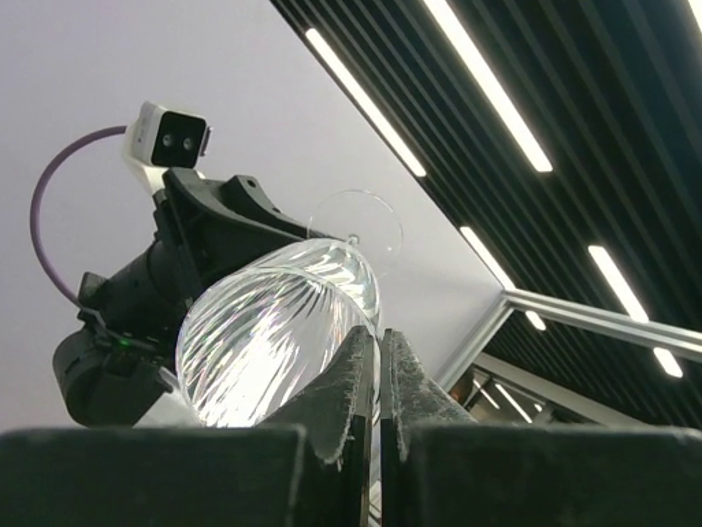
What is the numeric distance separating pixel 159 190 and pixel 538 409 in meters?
4.022

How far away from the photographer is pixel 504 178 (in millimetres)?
2995

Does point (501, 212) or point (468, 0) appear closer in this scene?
point (468, 0)

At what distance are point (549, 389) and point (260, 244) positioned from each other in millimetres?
4096

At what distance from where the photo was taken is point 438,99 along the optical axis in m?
2.887

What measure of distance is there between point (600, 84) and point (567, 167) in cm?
60.9

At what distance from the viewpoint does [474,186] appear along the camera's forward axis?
3.304m

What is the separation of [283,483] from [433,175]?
3.628 m

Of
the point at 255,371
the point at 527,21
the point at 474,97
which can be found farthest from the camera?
the point at 474,97

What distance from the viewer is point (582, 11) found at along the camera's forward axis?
190.3 cm

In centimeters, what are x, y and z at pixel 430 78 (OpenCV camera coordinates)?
(41.7, -96.4, 280.4)

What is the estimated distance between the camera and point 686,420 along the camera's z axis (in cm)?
332.0

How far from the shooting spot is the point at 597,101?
2.033 meters

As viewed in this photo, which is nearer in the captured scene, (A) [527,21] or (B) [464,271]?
(B) [464,271]

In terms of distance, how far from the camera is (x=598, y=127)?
221.5 centimetres

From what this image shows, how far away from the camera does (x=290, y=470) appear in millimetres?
35

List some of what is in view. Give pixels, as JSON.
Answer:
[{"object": "glass", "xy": [271, 345]}]

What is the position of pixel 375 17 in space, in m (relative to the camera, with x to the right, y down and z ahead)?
(0.128, -1.257, 2.759)
